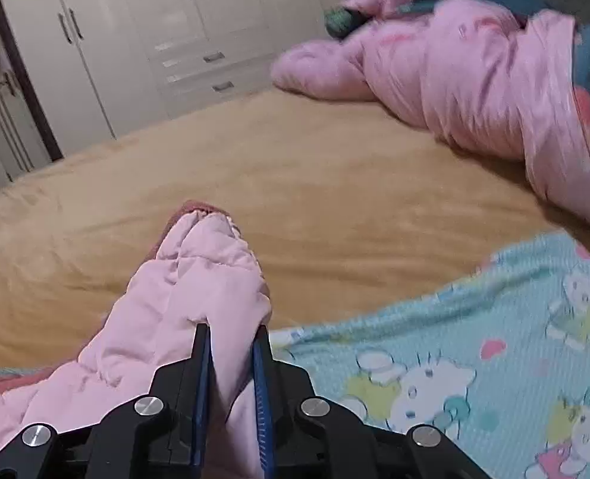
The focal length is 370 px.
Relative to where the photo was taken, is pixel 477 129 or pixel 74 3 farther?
pixel 74 3

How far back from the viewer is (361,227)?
50.4 centimetres

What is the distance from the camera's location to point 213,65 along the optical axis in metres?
2.11

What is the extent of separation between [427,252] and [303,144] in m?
0.48

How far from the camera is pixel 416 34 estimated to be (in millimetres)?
725

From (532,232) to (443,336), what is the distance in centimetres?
22.6

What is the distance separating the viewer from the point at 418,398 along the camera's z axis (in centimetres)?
28.1

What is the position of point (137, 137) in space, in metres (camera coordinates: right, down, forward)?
(-0.580, -0.390, 1.243)

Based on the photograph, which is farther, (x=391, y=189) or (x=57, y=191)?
(x=57, y=191)

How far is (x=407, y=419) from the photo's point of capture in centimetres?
26.7

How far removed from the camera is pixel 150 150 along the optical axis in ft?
3.44

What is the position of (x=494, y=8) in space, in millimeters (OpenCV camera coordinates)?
(430, -459, 549)

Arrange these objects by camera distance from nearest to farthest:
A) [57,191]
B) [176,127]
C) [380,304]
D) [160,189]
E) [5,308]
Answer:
1. [380,304]
2. [5,308]
3. [160,189]
4. [57,191]
5. [176,127]

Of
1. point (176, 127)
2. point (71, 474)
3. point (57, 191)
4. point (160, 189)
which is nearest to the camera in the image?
point (71, 474)

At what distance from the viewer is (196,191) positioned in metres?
0.71

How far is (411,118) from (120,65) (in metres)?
1.95

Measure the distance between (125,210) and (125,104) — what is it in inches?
68.77

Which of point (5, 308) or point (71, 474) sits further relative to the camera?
point (5, 308)

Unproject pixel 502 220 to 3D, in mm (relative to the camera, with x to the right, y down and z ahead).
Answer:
(294, -27, 454)

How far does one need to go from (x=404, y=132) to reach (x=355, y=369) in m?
0.61

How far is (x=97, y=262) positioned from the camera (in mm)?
549

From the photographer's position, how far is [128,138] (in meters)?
1.28

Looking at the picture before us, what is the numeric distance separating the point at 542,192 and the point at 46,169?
1.60m
